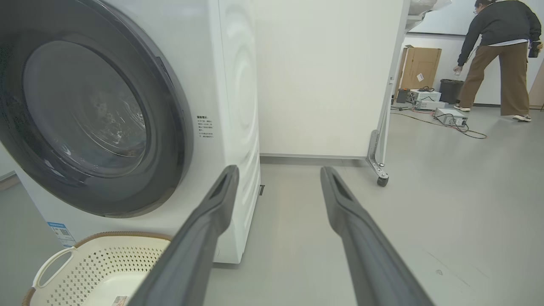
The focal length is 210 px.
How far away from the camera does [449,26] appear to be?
2.338m

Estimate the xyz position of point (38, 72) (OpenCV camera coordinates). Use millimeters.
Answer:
(-458, -157, 386)

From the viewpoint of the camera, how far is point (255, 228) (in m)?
0.761

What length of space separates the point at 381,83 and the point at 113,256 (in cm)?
117.1

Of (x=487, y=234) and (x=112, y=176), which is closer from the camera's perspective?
(x=112, y=176)

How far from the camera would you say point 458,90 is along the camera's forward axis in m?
2.384

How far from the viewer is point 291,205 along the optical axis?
0.862 m

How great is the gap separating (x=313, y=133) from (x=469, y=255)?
0.726 metres

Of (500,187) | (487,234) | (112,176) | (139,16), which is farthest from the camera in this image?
(500,187)

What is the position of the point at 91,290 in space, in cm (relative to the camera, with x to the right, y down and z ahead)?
(-47.8, 37.1, 53.1)

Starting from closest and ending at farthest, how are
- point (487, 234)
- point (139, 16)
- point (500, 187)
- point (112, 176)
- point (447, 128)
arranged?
point (139, 16), point (112, 176), point (487, 234), point (500, 187), point (447, 128)

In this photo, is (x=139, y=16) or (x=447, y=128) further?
(x=447, y=128)

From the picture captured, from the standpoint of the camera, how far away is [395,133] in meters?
1.593

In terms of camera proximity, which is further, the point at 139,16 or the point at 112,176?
the point at 112,176

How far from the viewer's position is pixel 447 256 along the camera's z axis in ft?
2.100

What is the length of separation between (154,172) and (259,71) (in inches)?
25.96

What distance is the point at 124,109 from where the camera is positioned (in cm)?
41.2

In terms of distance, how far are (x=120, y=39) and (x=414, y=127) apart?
2.002 m

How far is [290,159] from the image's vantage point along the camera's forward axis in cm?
121.8

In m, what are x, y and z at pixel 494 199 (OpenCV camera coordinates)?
(0.990, 0.209, 0.876)

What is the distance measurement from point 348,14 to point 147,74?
802mm

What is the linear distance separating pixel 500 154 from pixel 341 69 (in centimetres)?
126.1

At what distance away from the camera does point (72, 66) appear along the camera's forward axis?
377 mm
